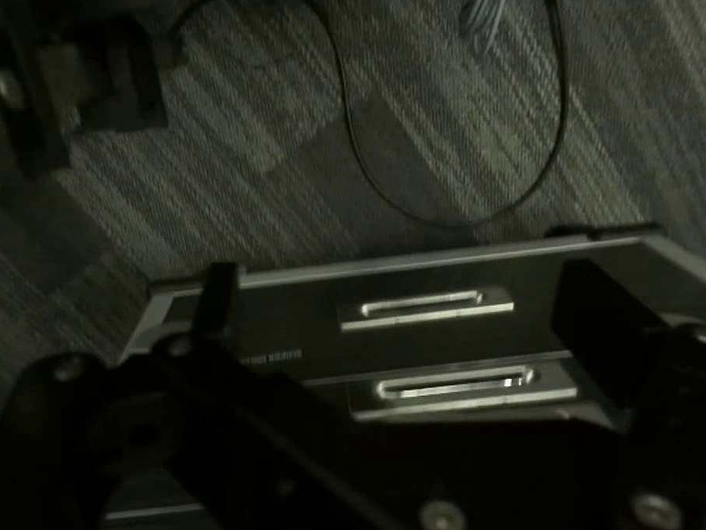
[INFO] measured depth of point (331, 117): 87 cm
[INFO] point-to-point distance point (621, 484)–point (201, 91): 87 cm
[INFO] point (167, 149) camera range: 88 cm
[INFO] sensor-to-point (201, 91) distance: 85 cm
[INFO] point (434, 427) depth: 7 cm
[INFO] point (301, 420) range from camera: 9 cm
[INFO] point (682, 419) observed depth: 8 cm
